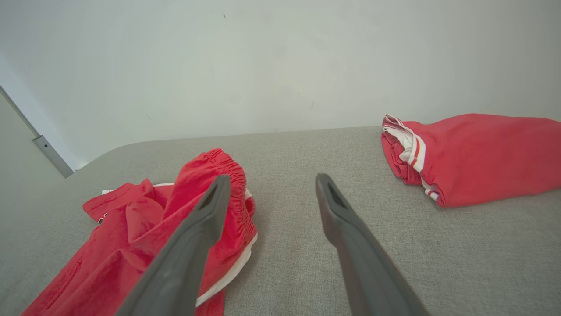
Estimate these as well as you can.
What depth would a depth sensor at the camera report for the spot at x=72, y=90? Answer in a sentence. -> In this image, the depth of the spot at x=72, y=90 is roughly 75.4 cm.
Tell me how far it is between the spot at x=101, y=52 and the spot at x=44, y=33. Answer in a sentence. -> Measured in 3D, the distance from the spot at x=101, y=52 to the spot at x=44, y=33 is 24.8 cm.
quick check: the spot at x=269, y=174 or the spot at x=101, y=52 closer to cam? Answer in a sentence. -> Looking at the spot at x=269, y=174 and the spot at x=101, y=52, what sits nearer the lens is the spot at x=269, y=174.
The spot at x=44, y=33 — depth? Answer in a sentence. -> From the lens, the spot at x=44, y=33 is about 65.4 cm away.
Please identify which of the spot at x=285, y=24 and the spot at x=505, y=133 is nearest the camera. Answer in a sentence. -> Of the spot at x=285, y=24 and the spot at x=505, y=133, the shallower in depth is the spot at x=505, y=133.
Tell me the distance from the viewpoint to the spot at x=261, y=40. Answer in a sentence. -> The spot at x=261, y=40 appears at a camera distance of 49.9 cm.
